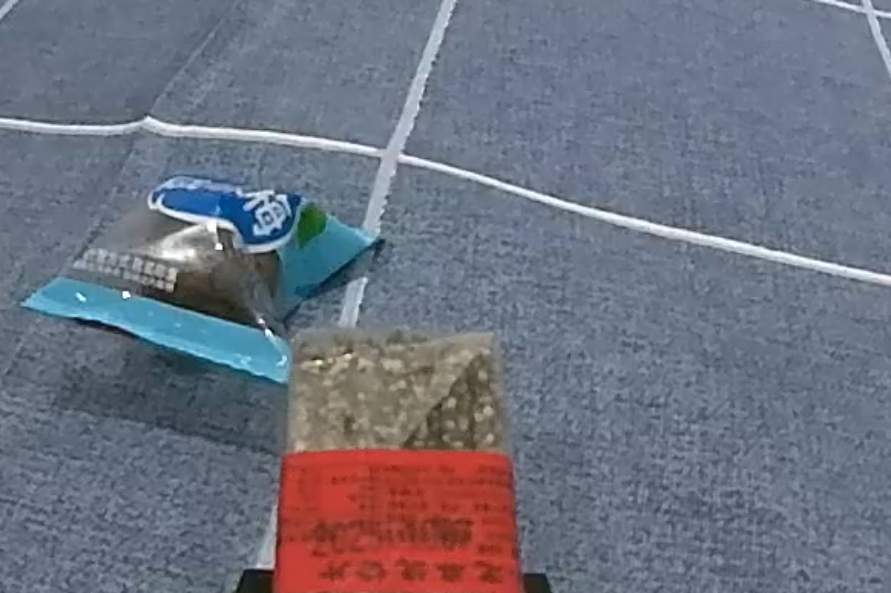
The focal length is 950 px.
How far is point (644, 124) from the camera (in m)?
0.207
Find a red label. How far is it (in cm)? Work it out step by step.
Location: (367, 520)
Opposite edges: (278, 522), (514, 523)
Size in pixels = √((514 − 278)² + (523 − 522)²) = 236 px
Real size ≈ 2.6 cm
Depth = focal length × real size / size in pixels = 950 × 2.6 / 236 = 10.5 cm
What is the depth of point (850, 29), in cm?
24.3
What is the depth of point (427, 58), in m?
0.222
